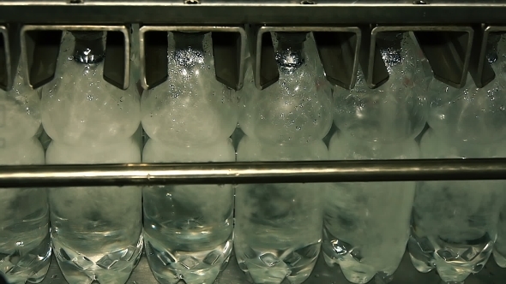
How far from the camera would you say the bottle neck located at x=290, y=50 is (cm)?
64.3
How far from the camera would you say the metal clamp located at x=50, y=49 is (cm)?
58.2
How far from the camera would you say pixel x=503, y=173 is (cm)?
58.2
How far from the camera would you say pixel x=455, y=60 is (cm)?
59.0
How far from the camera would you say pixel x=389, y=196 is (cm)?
70.2
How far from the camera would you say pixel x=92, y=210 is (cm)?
68.6
